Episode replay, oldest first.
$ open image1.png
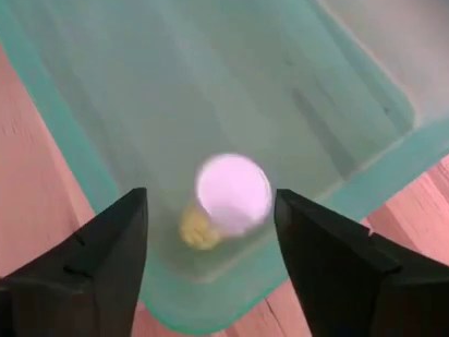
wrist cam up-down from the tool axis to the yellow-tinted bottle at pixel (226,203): 3 mm down
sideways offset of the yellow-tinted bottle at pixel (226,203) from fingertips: 3 mm right
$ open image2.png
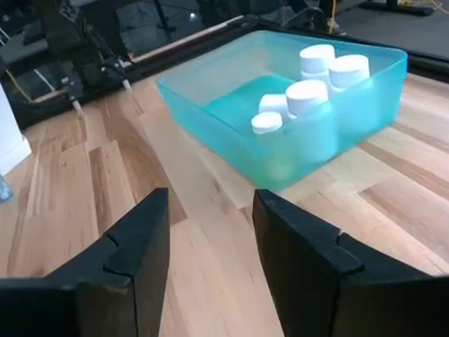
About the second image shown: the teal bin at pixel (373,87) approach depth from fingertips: 223 mm
